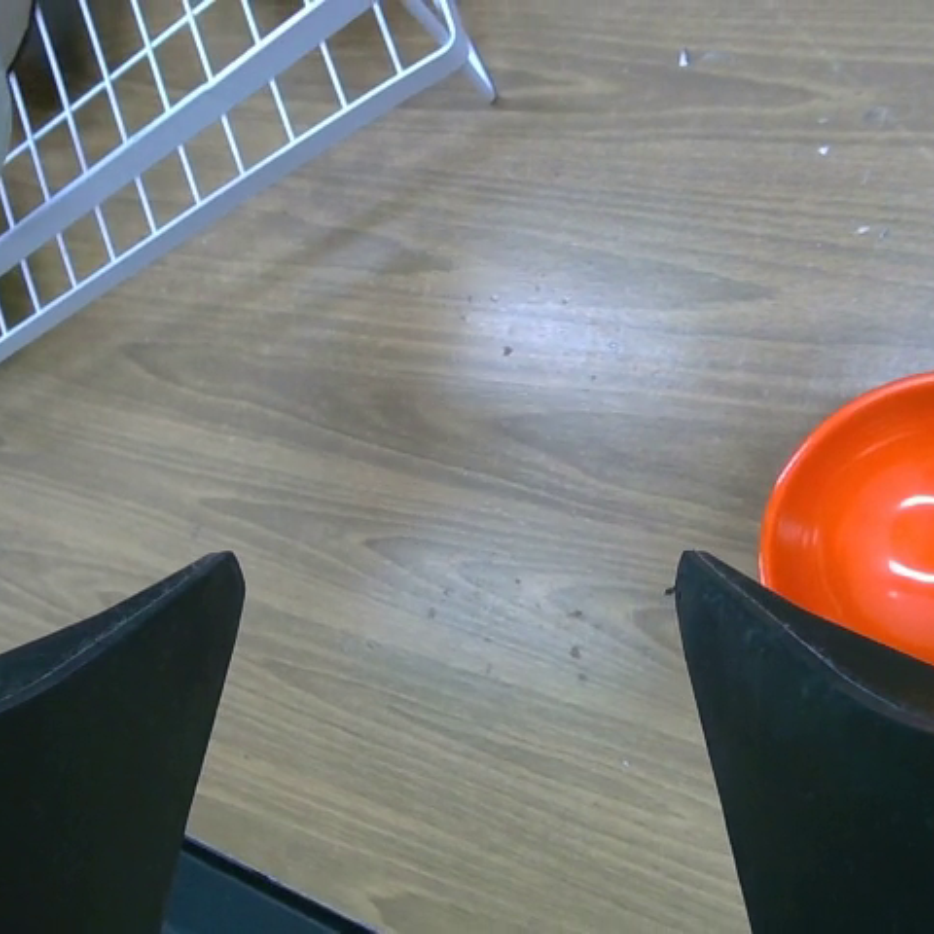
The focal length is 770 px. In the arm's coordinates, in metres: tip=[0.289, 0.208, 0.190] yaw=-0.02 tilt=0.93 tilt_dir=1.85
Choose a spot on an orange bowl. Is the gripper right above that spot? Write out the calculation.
Orange bowl: at (933, 524)
Where the gripper would land: (631, 519)
Gap right in the image: about 0.105 m
Gap up in the image: about 0.000 m
Image right, in the arm's axes = (cos(yaw), sin(yaw)) = (cos(-0.02), sin(-0.02)) = (1.000, -0.020)
Image up, in the arm's axes = (-sin(yaw), cos(yaw)) = (0.020, 1.000)
Move = gap right * image right + gap up * image up = 0.105 * (1.000, -0.020) + 0.000 * (0.020, 1.000) = (0.105, -0.002) m
New position = tip + move = (0.289, 0.208) + (0.105, -0.002) = (0.394, 0.206) m
Distance to move = sqrt(0.105^2 + (-0.002)^2) = 0.105 m
Lined up (within 0.02 m)? 0.105 >= 0.02, so no
